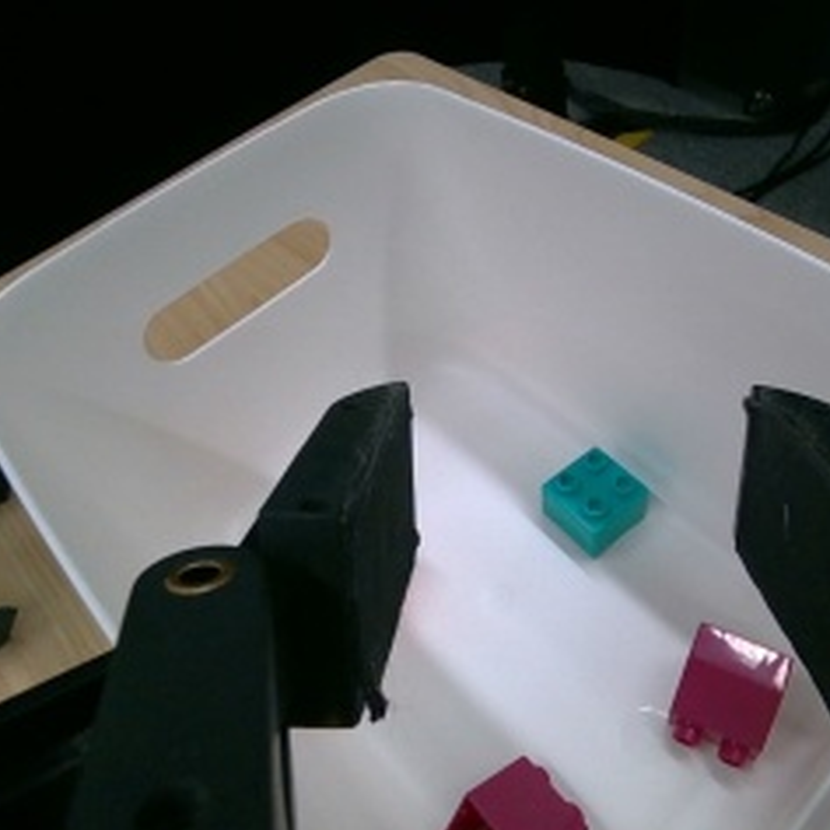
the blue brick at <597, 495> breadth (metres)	0.034
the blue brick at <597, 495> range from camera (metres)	0.301
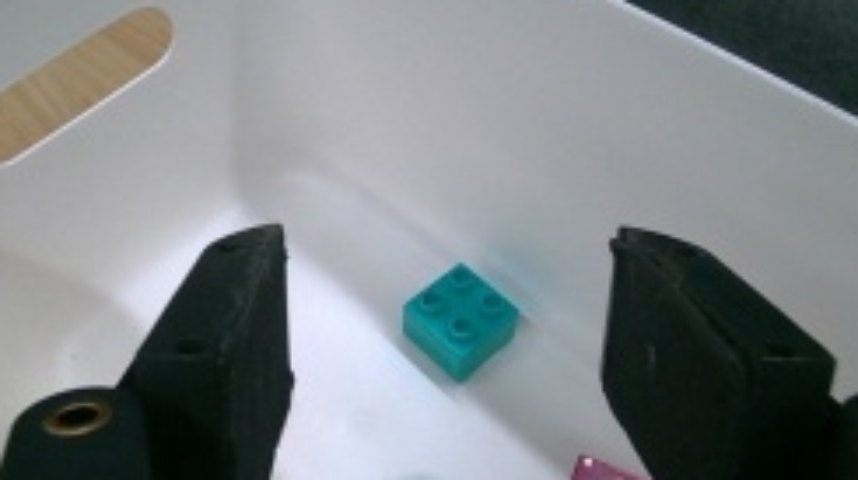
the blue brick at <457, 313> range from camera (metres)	0.283
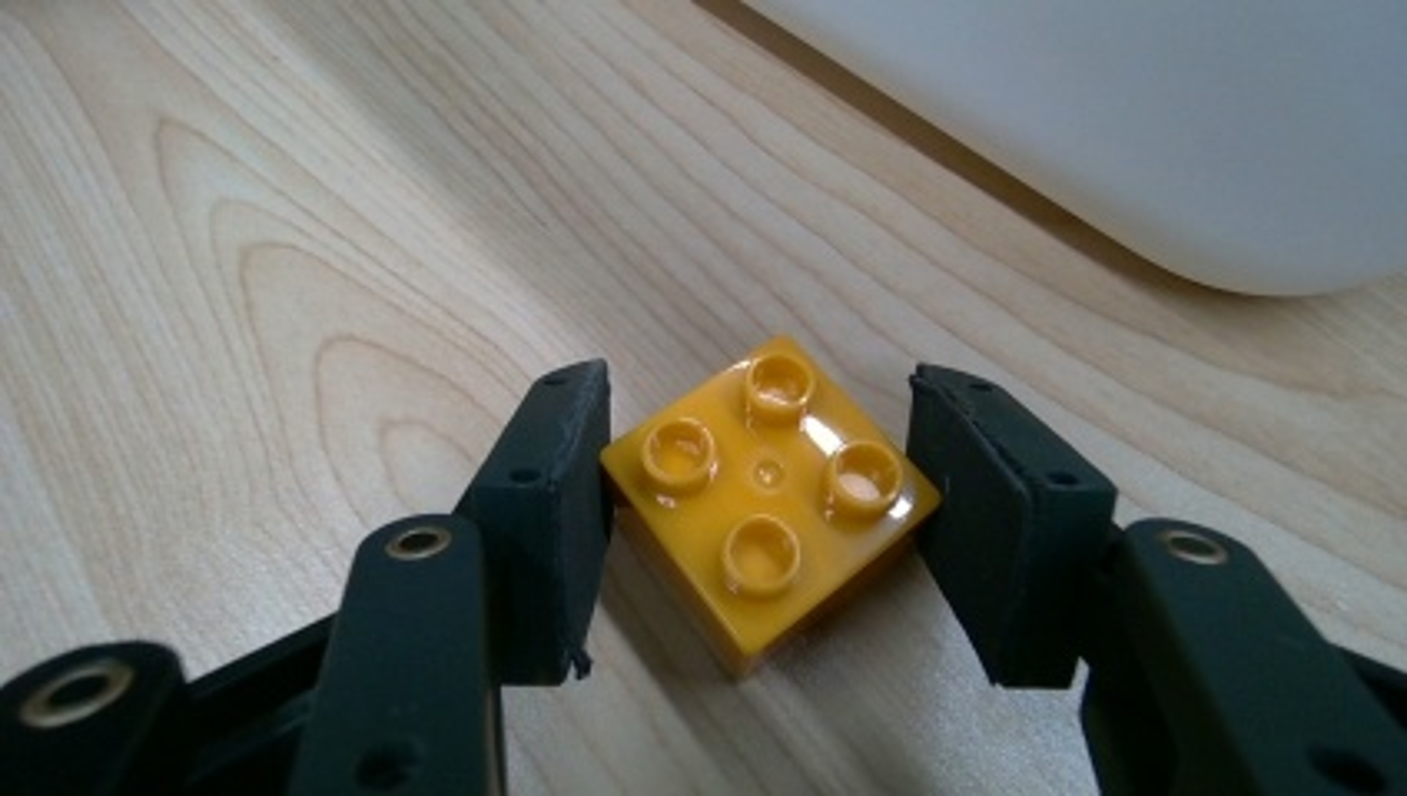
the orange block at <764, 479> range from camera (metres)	0.083
